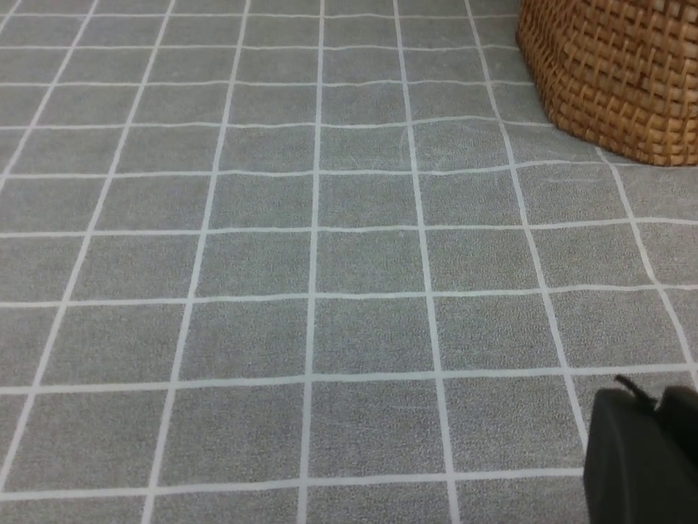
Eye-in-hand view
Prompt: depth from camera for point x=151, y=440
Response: about 22.3 cm

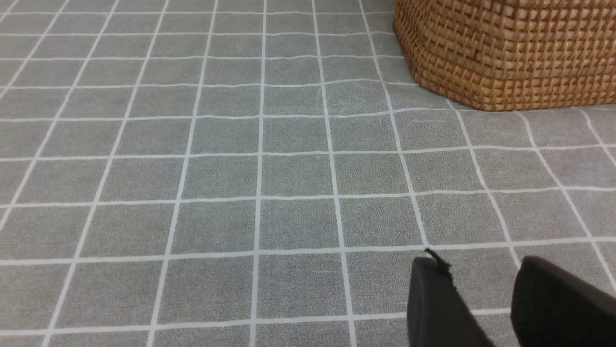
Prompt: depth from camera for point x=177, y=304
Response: about 21.6 cm

